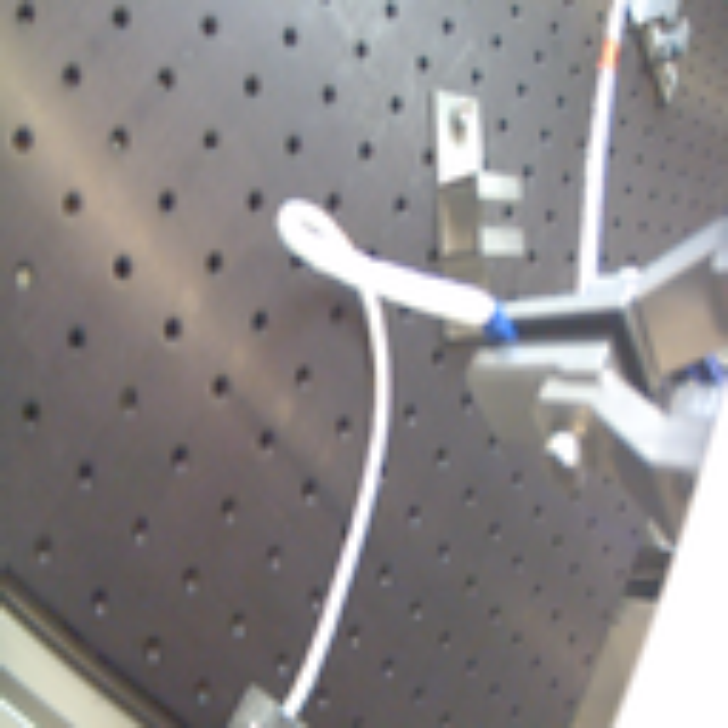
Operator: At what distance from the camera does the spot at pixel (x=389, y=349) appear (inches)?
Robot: From where the picture was taken, the spot at pixel (x=389, y=349) is about 10 inches away.
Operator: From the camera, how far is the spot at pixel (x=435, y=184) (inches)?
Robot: The depth at the spot at pixel (x=435, y=184) is 11 inches.
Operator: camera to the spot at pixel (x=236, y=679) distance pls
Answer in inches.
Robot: From the lens, the spot at pixel (x=236, y=679) is about 9 inches away.
